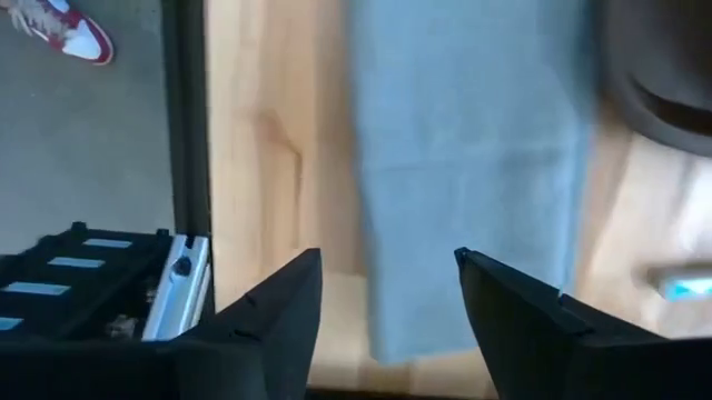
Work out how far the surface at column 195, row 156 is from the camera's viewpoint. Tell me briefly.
Roughly 19.3 centimeters from the viewpoint.
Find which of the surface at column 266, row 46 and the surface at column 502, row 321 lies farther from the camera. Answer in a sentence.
The surface at column 266, row 46 is deeper.
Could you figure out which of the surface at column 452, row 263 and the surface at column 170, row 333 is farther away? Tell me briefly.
Looks like the surface at column 452, row 263.
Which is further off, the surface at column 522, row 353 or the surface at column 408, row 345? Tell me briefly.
Looks like the surface at column 408, row 345.
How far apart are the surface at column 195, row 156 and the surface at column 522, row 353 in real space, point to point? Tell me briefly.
About 18.0 centimeters.
